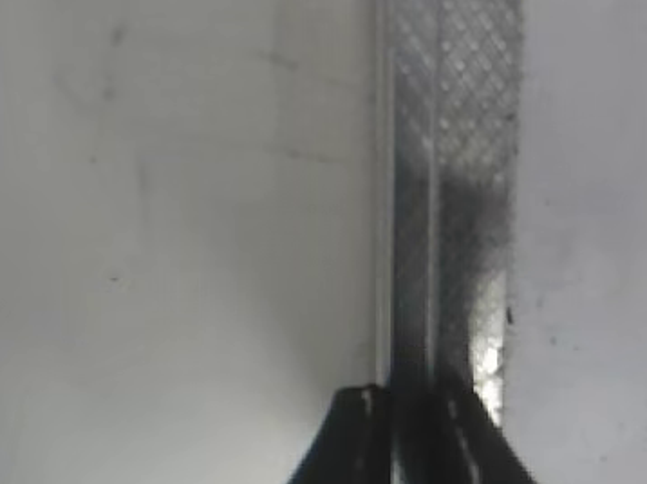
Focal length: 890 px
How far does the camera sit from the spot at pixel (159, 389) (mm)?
about 119mm
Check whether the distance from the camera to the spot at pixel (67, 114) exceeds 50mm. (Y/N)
Y
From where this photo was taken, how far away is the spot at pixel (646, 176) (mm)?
about 113mm
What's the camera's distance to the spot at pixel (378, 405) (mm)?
about 111mm
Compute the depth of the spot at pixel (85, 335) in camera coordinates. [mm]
about 116mm
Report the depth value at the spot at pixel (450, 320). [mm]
about 117mm
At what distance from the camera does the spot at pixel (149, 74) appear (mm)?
about 107mm
